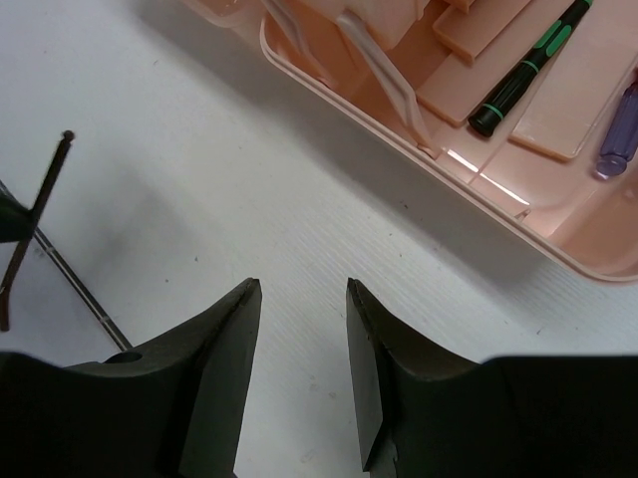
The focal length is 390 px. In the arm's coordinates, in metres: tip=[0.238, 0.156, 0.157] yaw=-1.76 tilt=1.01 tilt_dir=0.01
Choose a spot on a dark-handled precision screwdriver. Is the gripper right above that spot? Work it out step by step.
Dark-handled precision screwdriver: pixel (523, 70)
Going straight down, the gripper lands at: (367, 286)
Gap right in the image ≈ 0.106 m
Gap up in the image ≈ 0.142 m
Image right, in the arm's axes = (cos(yaw), sin(yaw)) = (cos(-1.76), sin(-1.76)) = (-0.188, -0.982)
Image up, in the arm's axes = (-sin(yaw), cos(yaw)) = (0.982, -0.188)
Move = gap right · image right + gap up · image up = 0.106 · (-0.188, -0.982) + 0.142 · (0.982, -0.188) = (0.120, -0.131) m
Target = tip + move = (0.238, 0.156) + (0.120, -0.131) = (0.358, 0.025) m
Length of the move = √(0.120² + (-0.131)²) = 0.178 m
Lined up (within 0.02 m)? 0.178 ≥ 0.02, so no
